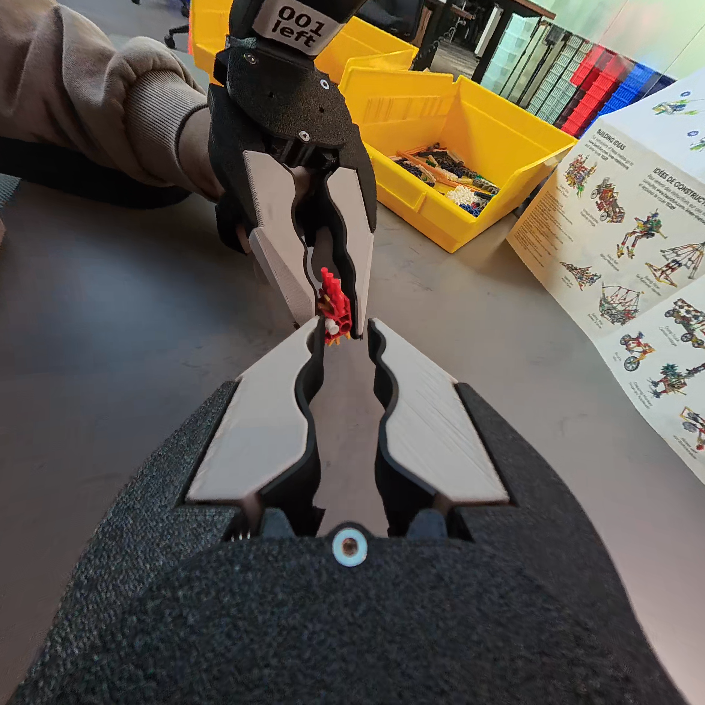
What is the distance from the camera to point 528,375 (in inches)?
10.85

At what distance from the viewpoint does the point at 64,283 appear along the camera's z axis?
0.198 m

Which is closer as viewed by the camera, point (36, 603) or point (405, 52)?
point (36, 603)

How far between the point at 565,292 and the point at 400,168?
0.779 ft

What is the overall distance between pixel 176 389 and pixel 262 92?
16.9cm

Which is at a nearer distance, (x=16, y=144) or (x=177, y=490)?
(x=177, y=490)

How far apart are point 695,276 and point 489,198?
0.916ft

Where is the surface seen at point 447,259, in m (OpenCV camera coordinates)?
(0.109, -0.107, 0.351)

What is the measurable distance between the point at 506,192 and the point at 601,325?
0.577ft

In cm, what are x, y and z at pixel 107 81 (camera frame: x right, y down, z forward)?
(-16.2, -17.9, 19.9)

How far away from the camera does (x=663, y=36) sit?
2.973 m

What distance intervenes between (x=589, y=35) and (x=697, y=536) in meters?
5.614

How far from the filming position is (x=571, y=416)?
0.261m

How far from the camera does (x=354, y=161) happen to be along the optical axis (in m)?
0.187

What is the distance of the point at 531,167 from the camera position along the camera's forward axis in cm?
29.7

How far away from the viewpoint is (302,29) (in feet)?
0.509

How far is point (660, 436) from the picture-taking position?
0.910 ft

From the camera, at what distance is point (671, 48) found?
293.8 centimetres

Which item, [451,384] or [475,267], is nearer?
[451,384]

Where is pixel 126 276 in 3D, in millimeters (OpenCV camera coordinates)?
(-162, -54, 215)

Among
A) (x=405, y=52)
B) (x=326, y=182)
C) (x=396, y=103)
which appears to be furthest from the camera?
(x=405, y=52)

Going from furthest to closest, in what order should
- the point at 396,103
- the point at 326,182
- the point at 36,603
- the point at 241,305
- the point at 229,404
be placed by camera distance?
1. the point at 396,103
2. the point at 241,305
3. the point at 326,182
4. the point at 36,603
5. the point at 229,404

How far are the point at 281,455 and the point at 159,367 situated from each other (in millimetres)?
152
